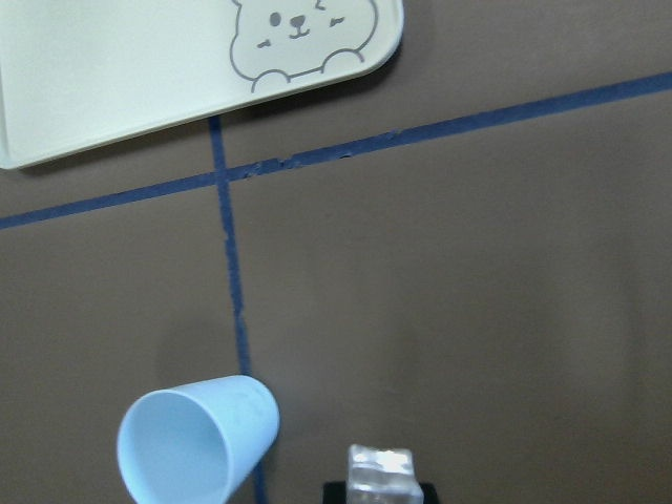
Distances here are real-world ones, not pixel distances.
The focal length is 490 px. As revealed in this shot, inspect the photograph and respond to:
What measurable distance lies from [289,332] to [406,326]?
0.276ft

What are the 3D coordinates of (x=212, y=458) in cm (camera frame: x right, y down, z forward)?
(-8.6, 14.3, 33.5)

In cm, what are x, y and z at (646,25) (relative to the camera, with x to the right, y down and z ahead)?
(17.6, -12.8, 27.5)

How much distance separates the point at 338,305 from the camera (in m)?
0.33

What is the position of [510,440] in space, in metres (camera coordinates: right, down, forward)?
(0.106, 0.116, 0.296)

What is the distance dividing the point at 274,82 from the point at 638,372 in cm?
29.6

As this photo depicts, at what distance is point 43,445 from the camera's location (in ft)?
1.36

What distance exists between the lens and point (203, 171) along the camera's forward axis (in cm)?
36.8

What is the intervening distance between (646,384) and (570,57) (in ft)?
0.64

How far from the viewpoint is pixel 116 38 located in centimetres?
39.5

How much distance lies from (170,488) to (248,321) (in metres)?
0.12

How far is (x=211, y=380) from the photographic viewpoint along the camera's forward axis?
13.05 inches

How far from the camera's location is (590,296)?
0.28 metres

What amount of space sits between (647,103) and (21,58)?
490mm

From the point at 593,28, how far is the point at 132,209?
1.131 feet

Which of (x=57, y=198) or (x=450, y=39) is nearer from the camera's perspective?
(x=450, y=39)

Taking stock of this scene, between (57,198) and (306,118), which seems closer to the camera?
(306,118)

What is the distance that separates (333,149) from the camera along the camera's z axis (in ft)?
1.10

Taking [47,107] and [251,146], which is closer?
[251,146]

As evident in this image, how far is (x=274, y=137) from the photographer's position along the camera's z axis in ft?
1.14

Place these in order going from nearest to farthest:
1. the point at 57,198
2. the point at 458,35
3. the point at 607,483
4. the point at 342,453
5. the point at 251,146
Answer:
the point at 607,483
the point at 458,35
the point at 342,453
the point at 251,146
the point at 57,198

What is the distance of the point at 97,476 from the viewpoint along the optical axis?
0.40 m

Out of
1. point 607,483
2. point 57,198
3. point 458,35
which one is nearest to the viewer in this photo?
point 607,483
